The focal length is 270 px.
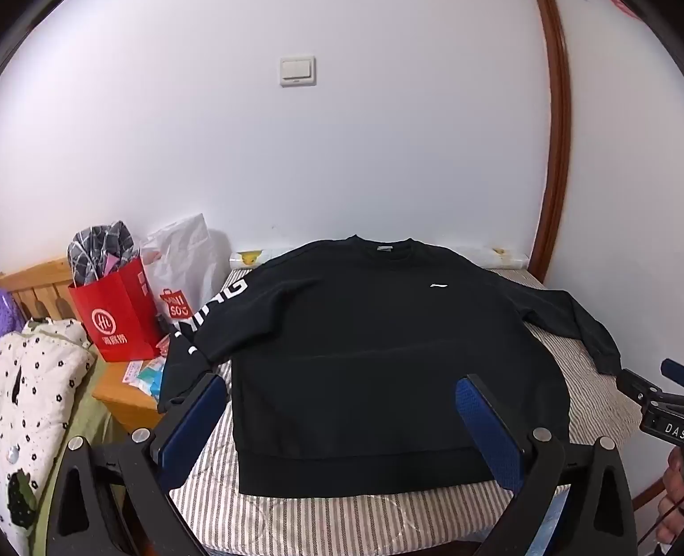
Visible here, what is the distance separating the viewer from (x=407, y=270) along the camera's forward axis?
619 mm

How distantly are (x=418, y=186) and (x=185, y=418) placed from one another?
701mm

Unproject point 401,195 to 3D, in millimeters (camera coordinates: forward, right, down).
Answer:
(671, 151, -213)

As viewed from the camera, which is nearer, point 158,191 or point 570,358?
point 570,358

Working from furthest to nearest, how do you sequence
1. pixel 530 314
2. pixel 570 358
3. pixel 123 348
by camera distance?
pixel 123 348 → pixel 530 314 → pixel 570 358

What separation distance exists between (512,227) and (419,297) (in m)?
0.463

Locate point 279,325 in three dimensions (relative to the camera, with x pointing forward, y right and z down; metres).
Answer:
(0.443, -0.104, 0.079)

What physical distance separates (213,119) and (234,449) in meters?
0.686

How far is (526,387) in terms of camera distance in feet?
0.905

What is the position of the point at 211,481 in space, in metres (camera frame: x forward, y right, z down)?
(0.220, -0.150, 0.227)

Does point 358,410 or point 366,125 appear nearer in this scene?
point 358,410

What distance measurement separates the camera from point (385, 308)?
0.486 meters

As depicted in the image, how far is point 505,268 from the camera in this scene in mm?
708

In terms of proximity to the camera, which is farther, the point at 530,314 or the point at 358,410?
the point at 530,314

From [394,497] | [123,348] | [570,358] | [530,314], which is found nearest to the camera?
[394,497]

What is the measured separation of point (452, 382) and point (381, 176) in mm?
514

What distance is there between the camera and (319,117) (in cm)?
57.0

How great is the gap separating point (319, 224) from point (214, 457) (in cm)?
57.5

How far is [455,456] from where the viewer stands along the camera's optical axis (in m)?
0.235

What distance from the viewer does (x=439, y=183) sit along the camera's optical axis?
658mm

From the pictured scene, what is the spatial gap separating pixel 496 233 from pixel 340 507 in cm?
78.5

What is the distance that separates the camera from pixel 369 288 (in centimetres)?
54.5

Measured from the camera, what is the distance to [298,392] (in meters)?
0.307
